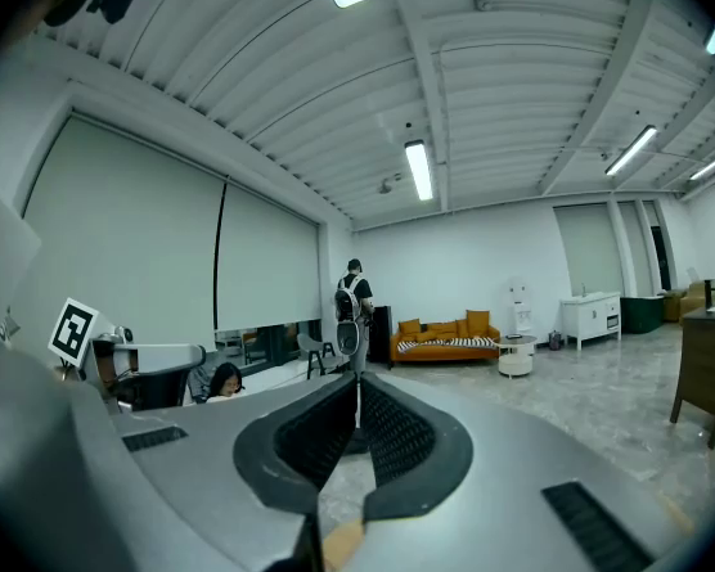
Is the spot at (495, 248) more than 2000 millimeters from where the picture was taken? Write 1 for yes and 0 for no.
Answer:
1
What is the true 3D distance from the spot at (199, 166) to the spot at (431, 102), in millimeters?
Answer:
around 2255 millimeters
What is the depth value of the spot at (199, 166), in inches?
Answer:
around 56.5 inches
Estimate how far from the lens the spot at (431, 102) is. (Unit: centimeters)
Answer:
around 116.2 centimeters
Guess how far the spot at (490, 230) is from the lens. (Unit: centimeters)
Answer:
around 302.4 centimeters
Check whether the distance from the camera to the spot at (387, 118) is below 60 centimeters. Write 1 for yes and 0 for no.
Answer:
0
